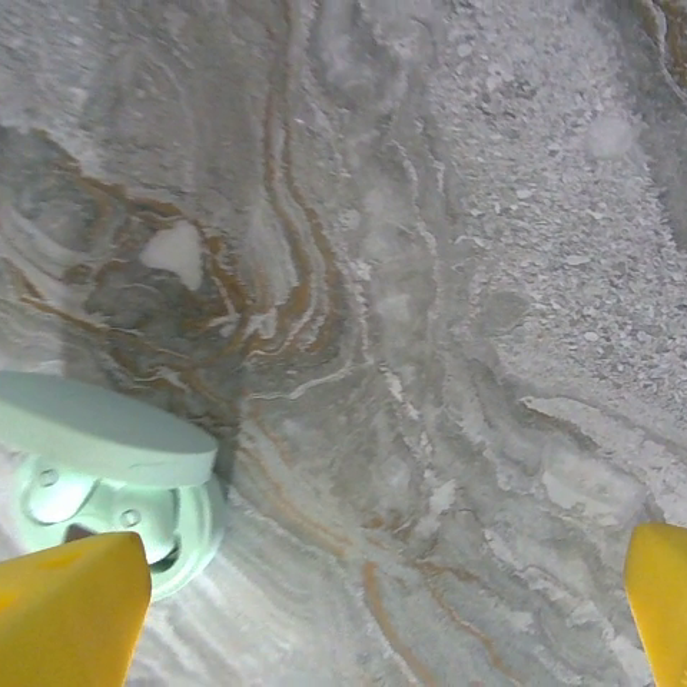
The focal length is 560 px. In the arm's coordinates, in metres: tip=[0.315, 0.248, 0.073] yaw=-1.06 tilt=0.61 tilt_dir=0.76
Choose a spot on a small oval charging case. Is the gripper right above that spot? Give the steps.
Small oval charging case: pixel (113, 464)
Where the gripper would land: (423, 507)
Offset right in the picture ≈ -0.057 m
Offset up in the picture ≈ 0.015 m
Picture right, in the arm's axes = (cos(yaw), sin(yaw)) = (cos(-1.06), sin(-1.06)) = (0.489, -0.872)
Picture up, in the arm's axes = (-sin(yaw), cos(yaw)) = (0.872, 0.489)
Move = offset right × picture right + offset up × picture up = -0.057 × (0.489, -0.872) + 0.015 × (0.872, 0.489) = (-0.015, 0.057) m
Goal = tip + move = (0.315, 0.248) + (-0.015, 0.057) = (0.300, 0.305) m
Length of the move = √((-0.015)² + 0.057²) = 0.059 m
Lined up (within 0.02 m)? 0.059 ≥ 0.02, so no
